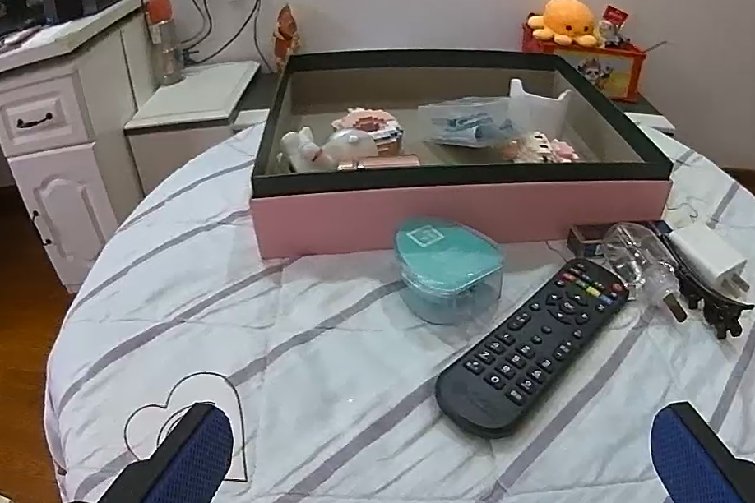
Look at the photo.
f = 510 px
If this image were displayed normally, would the black remote control show up on the right or left half?

Right

Hooking the black remote control and towing it leftward across the picture would take it which way, toward the centre or away from the centre?

Toward the centre

